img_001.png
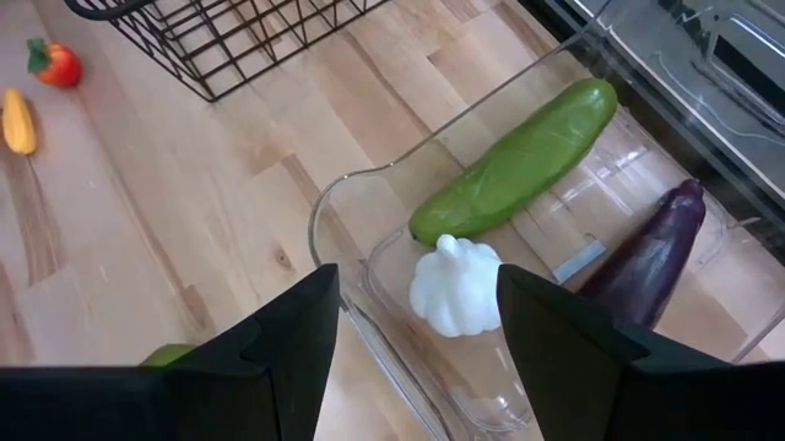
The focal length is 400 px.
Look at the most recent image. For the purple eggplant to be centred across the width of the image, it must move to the left.
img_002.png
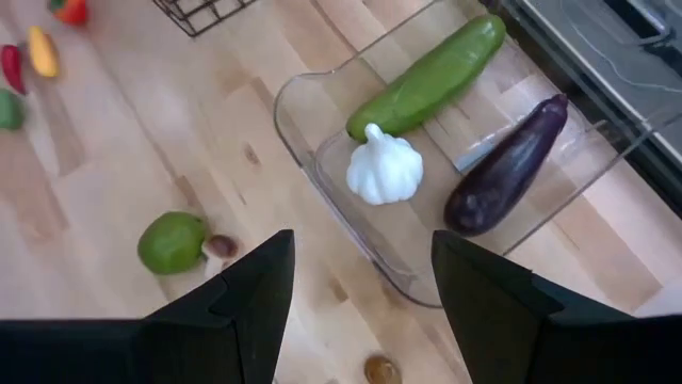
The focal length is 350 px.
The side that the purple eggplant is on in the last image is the right.
